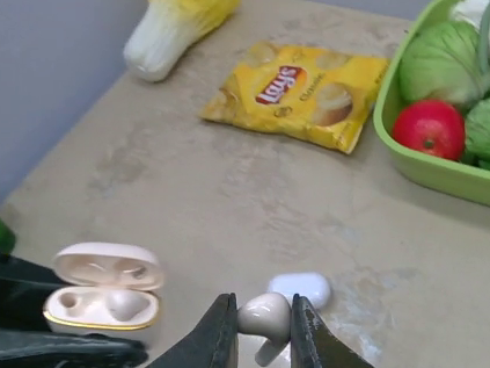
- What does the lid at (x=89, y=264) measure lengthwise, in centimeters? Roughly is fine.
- My estimate is 5 cm.
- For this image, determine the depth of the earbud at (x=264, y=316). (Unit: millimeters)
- I'd say 140 mm.
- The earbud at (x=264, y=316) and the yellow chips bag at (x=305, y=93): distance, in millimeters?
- Around 513 mm, point to point.
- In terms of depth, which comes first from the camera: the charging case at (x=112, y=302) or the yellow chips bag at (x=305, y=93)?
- Going with the charging case.
